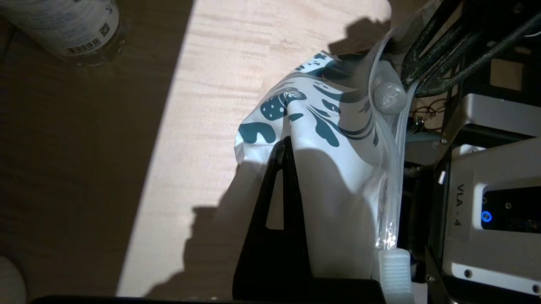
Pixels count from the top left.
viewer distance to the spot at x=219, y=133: 0.25 m
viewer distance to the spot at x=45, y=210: 0.22 m
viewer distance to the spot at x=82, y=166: 0.23 m
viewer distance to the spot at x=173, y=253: 0.23 m
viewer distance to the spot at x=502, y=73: 0.46 m
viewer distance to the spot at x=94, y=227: 0.22 m
